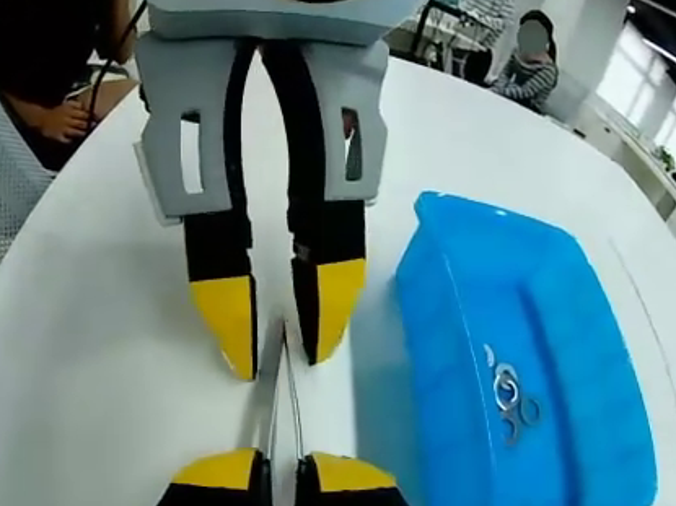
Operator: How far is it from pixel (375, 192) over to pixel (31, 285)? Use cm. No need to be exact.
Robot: I get 17 cm.
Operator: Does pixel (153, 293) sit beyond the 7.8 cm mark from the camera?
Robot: yes
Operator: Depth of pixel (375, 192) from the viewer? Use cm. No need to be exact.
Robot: It's 13 cm away.
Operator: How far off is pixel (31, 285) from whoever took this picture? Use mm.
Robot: Roughly 124 mm.
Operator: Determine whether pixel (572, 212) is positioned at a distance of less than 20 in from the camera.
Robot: yes
